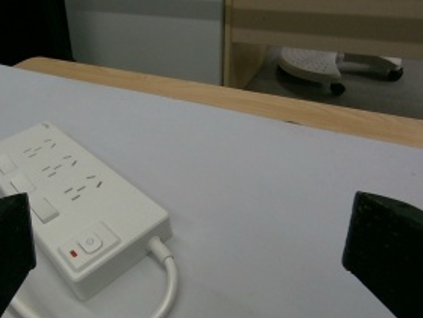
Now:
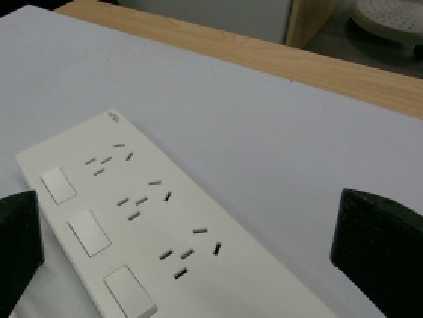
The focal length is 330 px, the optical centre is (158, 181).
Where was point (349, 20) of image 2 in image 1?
[278, 67]
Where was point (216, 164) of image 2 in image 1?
[115, 150]
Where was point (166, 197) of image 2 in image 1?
[73, 163]
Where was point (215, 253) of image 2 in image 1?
[97, 186]
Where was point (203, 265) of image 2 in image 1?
[89, 193]
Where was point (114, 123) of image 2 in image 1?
[45, 129]
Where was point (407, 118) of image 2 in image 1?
[242, 115]
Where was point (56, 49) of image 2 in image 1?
[11, 91]
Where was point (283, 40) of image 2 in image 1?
[221, 83]
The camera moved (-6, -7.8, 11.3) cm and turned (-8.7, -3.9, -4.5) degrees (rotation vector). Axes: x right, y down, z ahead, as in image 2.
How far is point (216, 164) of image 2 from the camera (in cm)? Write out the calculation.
Match in image 1: (115, 150)
Lens distortion: small
Without the rotation = (115, 150) rotated by (8.7, 3.9, 4.5) degrees = (141, 96)
Shift in x = 141 − 216 = -75 px
Pixels from centre = 141 − 158 = -17 px
Depth = (focal length × move right − pixels from centre × move ahead) ÷ shift = (330 × (-6) − (-17) × 11.3) ÷ (-75) = (-1980 − (-192.1)) ÷ (-75) = -1787.9 ÷ (-75) = 23.8 cm
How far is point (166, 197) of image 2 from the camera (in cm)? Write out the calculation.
Match in image 1: (73, 163)
Lens distortion: small
Without the rotation = (73, 163) rotated by (8.7, 3.9, 4.5) degrees = (99, 107)
Shift in y = 107 − 197 = -90 px
Pixels from centre = 107 − 181 = -74 px
Depth = (focal length × move down − pixels from centre × move ahead) ÷ shift = (330 × (-7.8) − (-74) × 11.3) ÷ (-90) = (-2574 − (-836.2)) ÷ (-90) = -1737.8 ÷ (-90) = 19.3 cm
